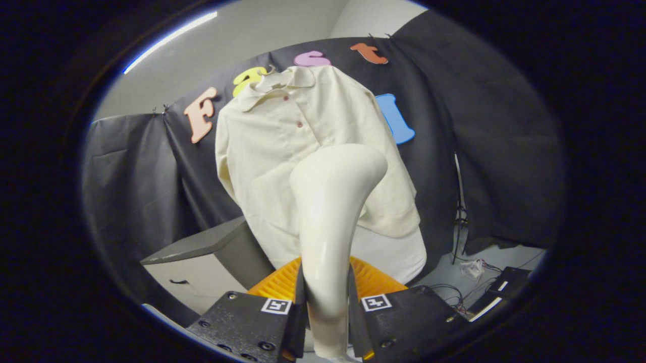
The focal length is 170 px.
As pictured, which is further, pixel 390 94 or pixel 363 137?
pixel 390 94

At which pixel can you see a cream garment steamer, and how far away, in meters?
(328, 212), 0.108 meters

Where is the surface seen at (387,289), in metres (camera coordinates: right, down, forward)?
(0.038, 0.072, 0.078)

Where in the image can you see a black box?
(504,287)

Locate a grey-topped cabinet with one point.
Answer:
[202,247]

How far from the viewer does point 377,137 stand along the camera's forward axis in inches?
13.41

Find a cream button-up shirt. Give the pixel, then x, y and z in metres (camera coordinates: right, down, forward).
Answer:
[282,146], at (-0.095, -0.105, 0.344)

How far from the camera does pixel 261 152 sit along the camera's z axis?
0.344 m

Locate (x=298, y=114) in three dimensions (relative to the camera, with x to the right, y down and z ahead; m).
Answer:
(-0.065, -0.195, 0.344)

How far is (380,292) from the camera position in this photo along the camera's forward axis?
76mm

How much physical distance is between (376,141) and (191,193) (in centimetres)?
86.1

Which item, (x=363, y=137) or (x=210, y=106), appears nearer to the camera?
(x=363, y=137)

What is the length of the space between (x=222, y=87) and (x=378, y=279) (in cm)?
106.2

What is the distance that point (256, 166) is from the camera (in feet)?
1.130

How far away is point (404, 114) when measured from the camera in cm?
70.6

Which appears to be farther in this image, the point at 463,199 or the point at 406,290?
the point at 463,199

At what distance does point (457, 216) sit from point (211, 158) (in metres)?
1.631

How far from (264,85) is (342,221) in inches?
18.45

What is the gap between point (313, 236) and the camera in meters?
0.107

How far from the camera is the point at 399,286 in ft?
0.259

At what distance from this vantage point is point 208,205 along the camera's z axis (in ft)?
2.279
